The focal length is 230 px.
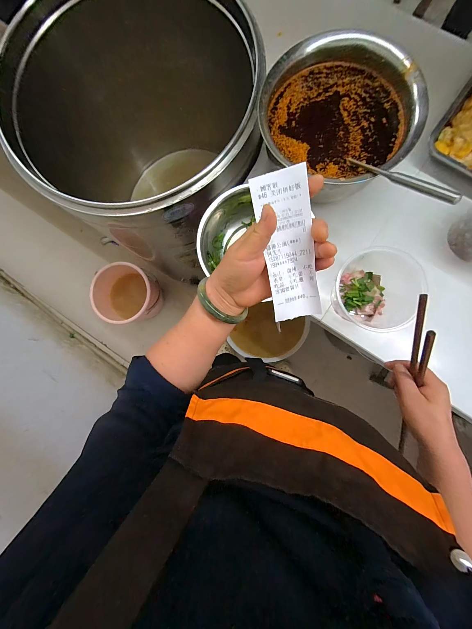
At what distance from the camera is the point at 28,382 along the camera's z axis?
32.99 inches

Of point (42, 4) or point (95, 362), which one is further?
point (95, 362)

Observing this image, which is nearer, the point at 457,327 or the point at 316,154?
the point at 316,154

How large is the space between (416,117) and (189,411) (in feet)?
2.081

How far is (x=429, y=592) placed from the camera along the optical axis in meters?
0.141

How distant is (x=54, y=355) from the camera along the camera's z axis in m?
1.031

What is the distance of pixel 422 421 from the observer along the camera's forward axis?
31.5 cm

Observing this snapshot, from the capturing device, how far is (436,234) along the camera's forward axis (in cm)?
56.8

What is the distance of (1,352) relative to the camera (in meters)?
0.876

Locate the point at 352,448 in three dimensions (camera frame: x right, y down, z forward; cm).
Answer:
(10.9, 12.6, 21.6)

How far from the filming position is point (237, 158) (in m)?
0.522

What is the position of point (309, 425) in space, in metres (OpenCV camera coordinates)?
(0.073, 0.110, 0.227)

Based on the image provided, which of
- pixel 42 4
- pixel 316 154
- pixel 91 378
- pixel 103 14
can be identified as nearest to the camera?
pixel 316 154

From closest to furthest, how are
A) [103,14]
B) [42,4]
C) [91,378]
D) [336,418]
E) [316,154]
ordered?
[336,418], [316,154], [42,4], [103,14], [91,378]

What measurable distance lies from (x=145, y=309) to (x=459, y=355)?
1642 millimetres

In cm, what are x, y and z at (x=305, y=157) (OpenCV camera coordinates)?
(14.4, -32.3, 47.2)

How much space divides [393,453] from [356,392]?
45.16 inches

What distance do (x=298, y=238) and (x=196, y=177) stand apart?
0.368m

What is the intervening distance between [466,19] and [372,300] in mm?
1710

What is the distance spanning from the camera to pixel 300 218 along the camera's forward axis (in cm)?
23.3

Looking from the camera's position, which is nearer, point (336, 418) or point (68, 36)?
point (336, 418)

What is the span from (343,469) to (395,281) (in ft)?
1.708

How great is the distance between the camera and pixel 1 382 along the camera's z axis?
771mm
